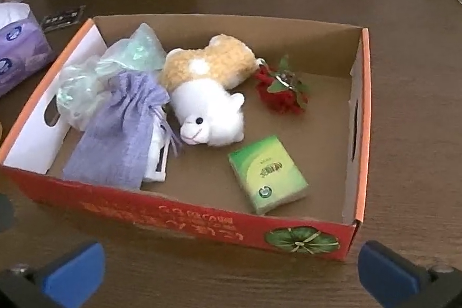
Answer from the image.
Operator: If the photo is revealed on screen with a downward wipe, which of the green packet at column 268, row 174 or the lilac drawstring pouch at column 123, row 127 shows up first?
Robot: the lilac drawstring pouch
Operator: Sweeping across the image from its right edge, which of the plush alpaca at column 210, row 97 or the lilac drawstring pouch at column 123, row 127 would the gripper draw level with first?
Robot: the plush alpaca
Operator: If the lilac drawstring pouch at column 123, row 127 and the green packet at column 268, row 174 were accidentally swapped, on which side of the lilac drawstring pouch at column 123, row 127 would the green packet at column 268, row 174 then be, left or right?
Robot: left
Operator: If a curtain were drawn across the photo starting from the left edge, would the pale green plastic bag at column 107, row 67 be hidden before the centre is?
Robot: yes
